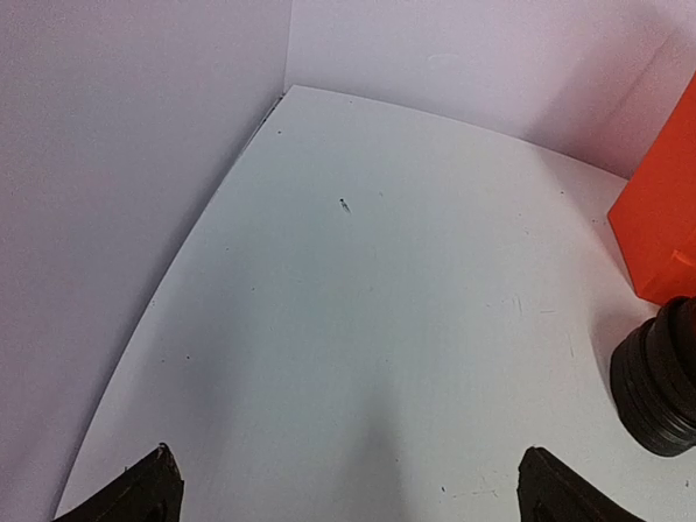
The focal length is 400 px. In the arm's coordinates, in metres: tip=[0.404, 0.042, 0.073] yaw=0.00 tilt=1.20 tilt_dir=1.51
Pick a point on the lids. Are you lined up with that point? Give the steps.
Lids: pixel (679, 373)
Where the gripper would land if lowered vertically: (323, 515)
Offset right in the image ≈ 0.190 m
Offset up in the image ≈ 0.048 m
Image right, in the arm's axes = (cos(yaw), sin(yaw)) = (cos(0.00), sin(0.00)) = (1.000, 0.000)
Image up, in the arm's axes = (-sin(yaw), cos(yaw)) = (0.000, 1.000)
Move = offset right × image right + offset up × image up = 0.190 × (1.000, 0.000) + 0.048 × (0.000, 1.000) = (0.190, 0.048) m
Target = tip + move = (0.404, 0.042) + (0.190, 0.048) = (0.594, 0.090) m
Distance to move = √(0.190² + 0.048²) = 0.196 m
Lined up (within 0.02 m)? 0.196 ≥ 0.02, so no
